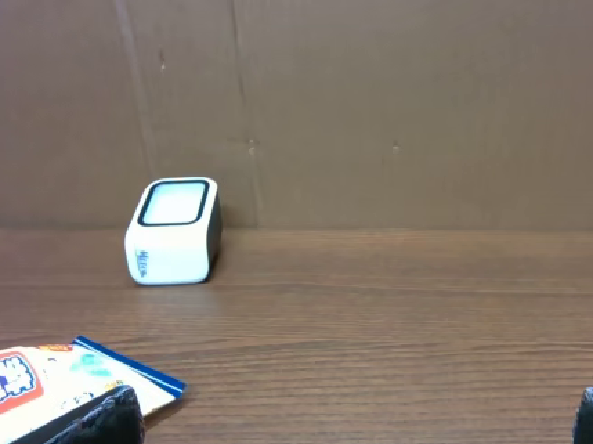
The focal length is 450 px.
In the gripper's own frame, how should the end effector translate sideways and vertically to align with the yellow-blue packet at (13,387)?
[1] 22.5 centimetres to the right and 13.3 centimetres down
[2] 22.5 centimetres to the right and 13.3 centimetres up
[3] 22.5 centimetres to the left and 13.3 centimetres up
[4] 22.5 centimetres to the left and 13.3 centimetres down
[4] 22.5 centimetres to the left and 13.3 centimetres down
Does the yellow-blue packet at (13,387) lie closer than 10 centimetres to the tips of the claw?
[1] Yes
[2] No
[2] No
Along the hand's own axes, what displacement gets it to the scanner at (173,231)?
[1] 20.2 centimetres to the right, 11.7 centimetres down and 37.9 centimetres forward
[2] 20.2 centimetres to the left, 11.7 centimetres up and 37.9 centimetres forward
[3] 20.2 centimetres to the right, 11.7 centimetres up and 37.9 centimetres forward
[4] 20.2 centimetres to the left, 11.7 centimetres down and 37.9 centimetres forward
[4] 20.2 centimetres to the left, 11.7 centimetres down and 37.9 centimetres forward
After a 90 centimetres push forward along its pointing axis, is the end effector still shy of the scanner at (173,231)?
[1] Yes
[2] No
[2] No
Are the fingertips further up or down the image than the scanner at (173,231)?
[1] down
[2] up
[1] down
